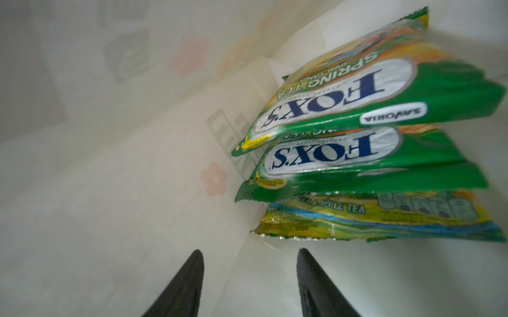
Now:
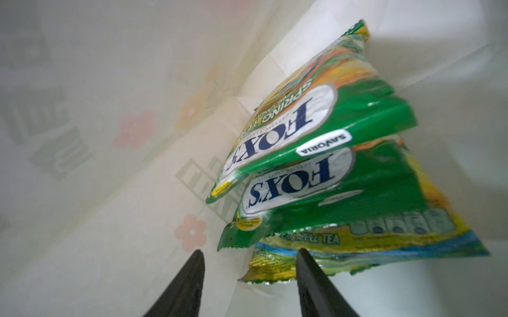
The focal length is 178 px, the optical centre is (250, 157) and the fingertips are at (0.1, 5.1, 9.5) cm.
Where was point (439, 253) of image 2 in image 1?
[460, 234]
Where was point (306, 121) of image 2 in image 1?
[375, 90]
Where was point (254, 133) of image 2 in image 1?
[299, 95]
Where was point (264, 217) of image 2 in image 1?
[289, 180]
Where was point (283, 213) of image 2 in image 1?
[313, 178]
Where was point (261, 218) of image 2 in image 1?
[285, 180]
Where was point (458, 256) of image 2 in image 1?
[477, 239]
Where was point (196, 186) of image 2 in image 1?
[222, 137]
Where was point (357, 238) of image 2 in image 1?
[384, 211]
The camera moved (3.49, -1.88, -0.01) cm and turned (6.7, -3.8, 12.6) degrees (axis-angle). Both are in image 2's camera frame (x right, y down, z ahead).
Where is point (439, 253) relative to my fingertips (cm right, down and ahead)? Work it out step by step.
Match in image 1: (460, 234)
Lens distortion: small
With the camera's turn undone = (460, 234) rotated by (-6.7, 3.8, -12.6) degrees = (518, 211)
Shift in x = 518 - 439 = 79 px
Pixels from centre = 518 - 250 = 268 px
Depth = (focal length * move right - pixels from centre * move ahead) / shift = (178 * 3.49 - 268 * (-0.01)) / 79 = (621.22 - (-2.68)) / 79 = 623.9 / 79 = 7.9 cm
Right of the camera ~ 8.4 cm
Down from the camera ~ 4.0 cm
From the fingertips = (right, down, depth) - fingertips = (8.4, 4.0, 7.9) - (0.1, 5.1, 9.5) = (8.3, -1.1, -1.6) cm
Would the fingertips close on that exact spot? no
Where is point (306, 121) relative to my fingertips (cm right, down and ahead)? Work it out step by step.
Match in image 1: (375, 90)
Lens distortion: small
With the camera's turn undone = (375, 90) rotated by (-6.7, 3.8, -12.6) degrees = (371, 84)
Shift in x = 371 - 306 = 65 px
Pixels from centre = 371 - 250 = 121 px
Depth = (focal length * move right - pixels from centre * move ahead) / shift = (178 * 3.49 - 121 * (-0.01)) / 65 = (621.22 - (-1.21)) / 65 = 622.43 / 65 = 9.6 cm
Right of the camera = (x - centre x) * depth / focal length = (306 - 250) * 9.6 / 178 = 3.0 cm
Down from the camera = (y - centre y) * depth / focal length = (121 - 157) * 9.6 / 178 = -1.9 cm
From the fingertips = (right, down, depth) - fingertips = (3.0, -1.9, 9.6) - (0.1, 5.1, 9.5) = (2.9, -7.0, 0.1) cm
Would the fingertips close on that exact spot? no
